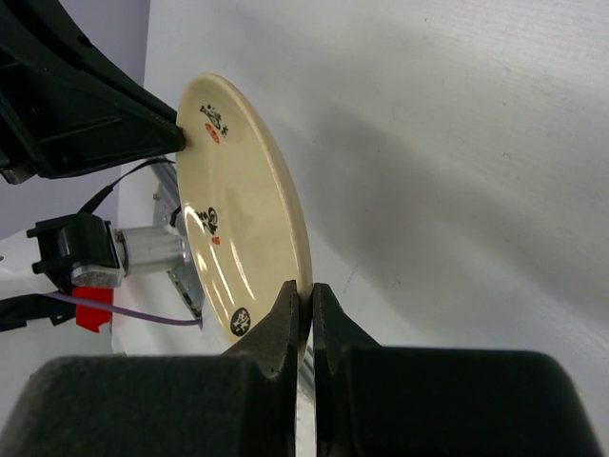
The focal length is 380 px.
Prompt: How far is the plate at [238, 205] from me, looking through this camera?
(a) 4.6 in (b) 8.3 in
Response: b

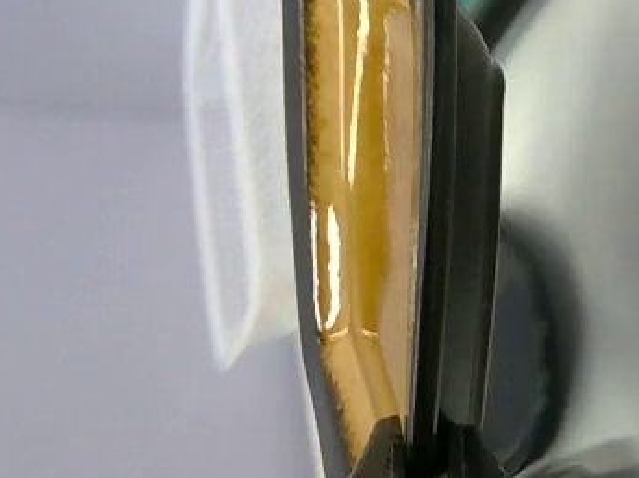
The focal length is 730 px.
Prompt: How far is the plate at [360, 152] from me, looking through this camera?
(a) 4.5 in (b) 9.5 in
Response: b

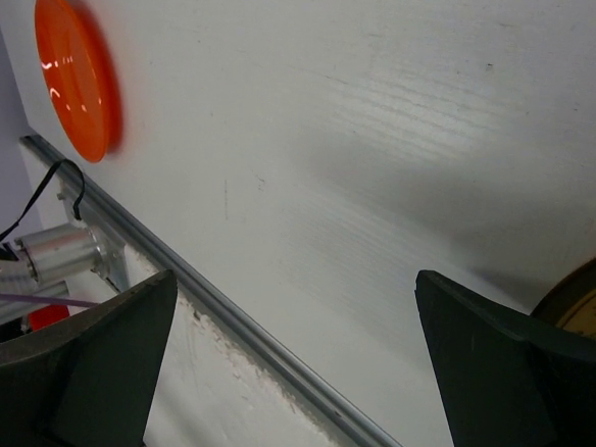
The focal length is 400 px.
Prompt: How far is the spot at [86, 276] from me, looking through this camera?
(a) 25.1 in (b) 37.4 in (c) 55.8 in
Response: a

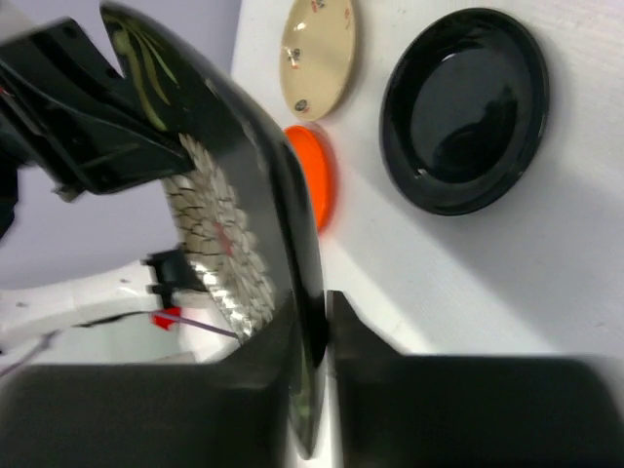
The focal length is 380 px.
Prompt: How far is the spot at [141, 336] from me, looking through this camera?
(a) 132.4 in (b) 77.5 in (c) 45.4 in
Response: c

